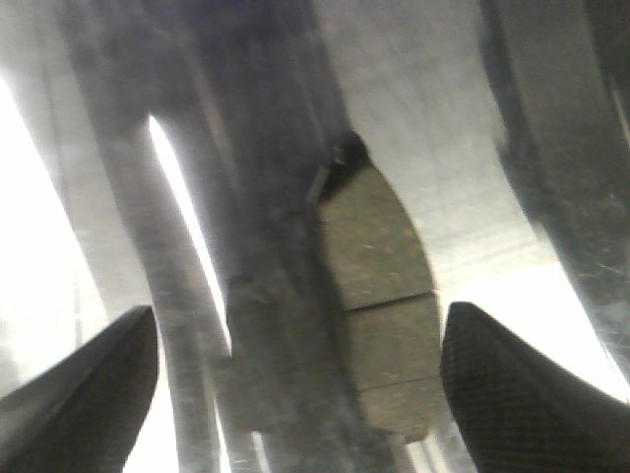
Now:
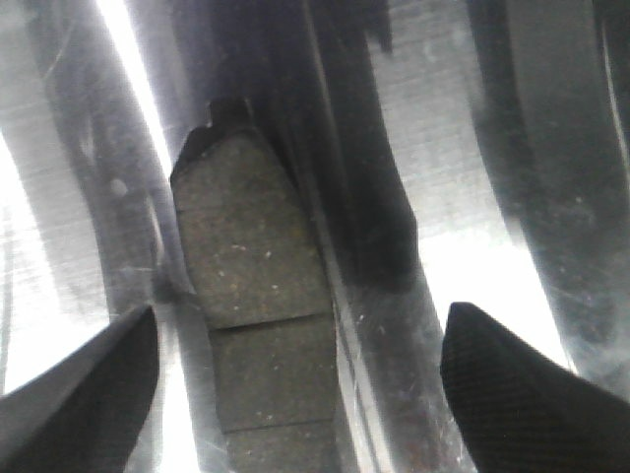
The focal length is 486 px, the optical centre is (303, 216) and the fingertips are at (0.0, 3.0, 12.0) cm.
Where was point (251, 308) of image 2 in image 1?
[377, 291]
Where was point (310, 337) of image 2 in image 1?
[420, 311]
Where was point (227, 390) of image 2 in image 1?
[361, 356]
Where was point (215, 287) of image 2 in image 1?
[350, 277]
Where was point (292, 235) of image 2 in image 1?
[405, 234]
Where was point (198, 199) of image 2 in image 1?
[338, 213]
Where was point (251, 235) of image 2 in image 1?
[375, 236]
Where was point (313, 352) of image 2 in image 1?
[423, 322]
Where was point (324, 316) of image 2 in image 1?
[430, 294]
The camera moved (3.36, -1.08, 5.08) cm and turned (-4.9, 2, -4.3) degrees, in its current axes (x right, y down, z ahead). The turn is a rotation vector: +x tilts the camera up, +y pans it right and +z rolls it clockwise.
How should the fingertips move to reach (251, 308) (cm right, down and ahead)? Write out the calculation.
Match in image 1: (377, 291)
Lens distortion: small
Corrected for the turn = (377, 291) rotated by (4.9, -2, 4.3) degrees = (355, 253)
Parallax in x = 355 - 251 = 104 px
Pixels from centre = 355 - 303 = 52 px
Depth = (focal length * move right - pixels from centre * move ahead) / parallax = (486 * 3.36 - 52 * 5.08) / 104 = (1632.96 - 264.16) / 104 = 1368.8 / 104 = 13.2 cm
Right of the camera = (x - centre x) * depth / focal length = (251 - 303) * 13.2 / 486 = -1.4 cm
Down from the camera = (y - centre y) * depth / focal length = (308 - 216) * 13.2 / 486 = 2.5 cm
From the fingertips = (right, down, depth) - fingertips = (-1.4, 2.5, 13.2) - (0.0, 3.0, 12.0) = (-1.4, -0.5, 1.2) cm
Is that point where the fingertips would close? maybe
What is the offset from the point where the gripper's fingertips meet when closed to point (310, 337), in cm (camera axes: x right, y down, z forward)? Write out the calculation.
Match in image 1: (420, 311)
Lens distortion: small
Corrected for the turn = (420, 311) rotated by (4.9, -2, 4.3) degrees = (395, 276)
Parallax in x = 395 - 310 = 85 px
Pixels from centre = 395 - 303 = 92 px
Depth = (focal length * move right - pixels from centre * move ahead) / parallax = (486 * 3.36 - 92 * 5.08) / 85 = (1632.96 - 467.36) / 85 = 1165.6 / 85 = 13.7 cm
Right of the camera = (x - centre x) * depth / focal length = (310 - 303) * 13.7 / 486 = 0.2 cm
Down from the camera = (y - centre y) * depth / focal length = (337 - 216) * 13.7 / 486 = 3.4 cm
From the fingertips = (right, down, depth) - fingertips = (0.2, 3.4, 13.7) - (0.0, 3.0, 12.0) = (0.2, 0.4, 1.7) cm
Is that point where the fingertips would close? maybe
